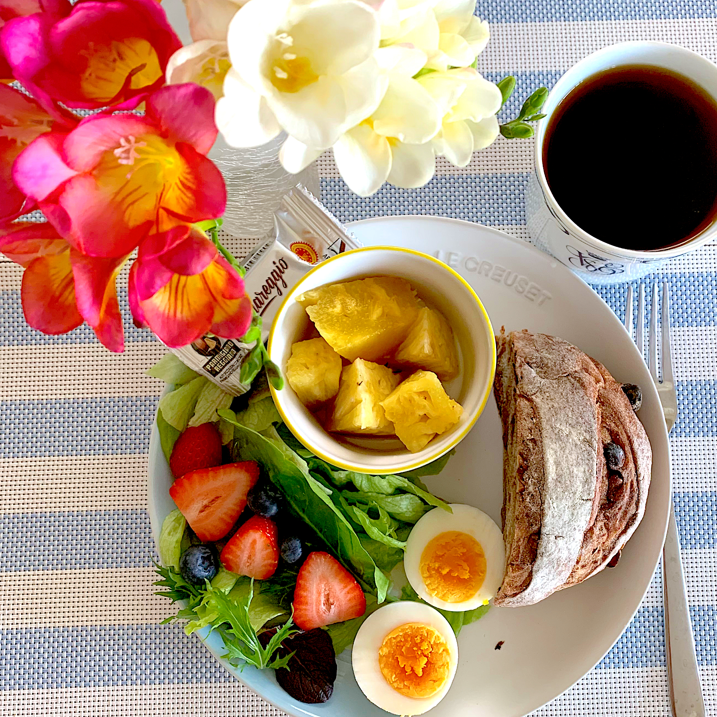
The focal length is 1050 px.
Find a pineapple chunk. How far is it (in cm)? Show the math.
Location: (363, 315)
Endpoints: (309, 316), (416, 315)
Size in pixels = sqrt((416 - 309)^2 + (316 - 315)^2) = 107 px
True size ≈ 4.3 cm
Depth = focal length * true size / size in pixels = 1050 * 4.3 / 107 = 42.2 cm
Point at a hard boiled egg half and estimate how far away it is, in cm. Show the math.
Location: (455, 558)
Endpoints: (452, 503), (457, 611)
Size in pixels = sqrt((457 - 452)^2 + (611 - 503)^2) = 108 px
True size ≈ 4.8 cm
Depth = focal length * true size / size in pixels = 1050 * 4.8 / 108 = 46.7 cm
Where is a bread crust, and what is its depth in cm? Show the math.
Location: (563, 466)
Endpoints: (561, 339), (567, 586)
Size in pixels = sqrt((567 - 561)^2 + (586 - 339)^2) = 247 px
True size ≈ 10.3 cm
Depth = focal length * true size / size in pixels = 1050 * 10.3 / 247 = 43.8 cm
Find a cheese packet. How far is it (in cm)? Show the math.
Location: (270, 287)
Endpoints: (211, 379), (322, 206)
Size in pixels = sqrt((322 - 211)^2 + (379 - 206)^2) = 206 px
True size ≈ 8.9 cm
Depth = focal length * true size / size in pixels = 1050 * 8.9 / 206 = 45.4 cm
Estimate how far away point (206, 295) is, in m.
0.31
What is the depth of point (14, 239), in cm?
30.9
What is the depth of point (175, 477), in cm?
47.0
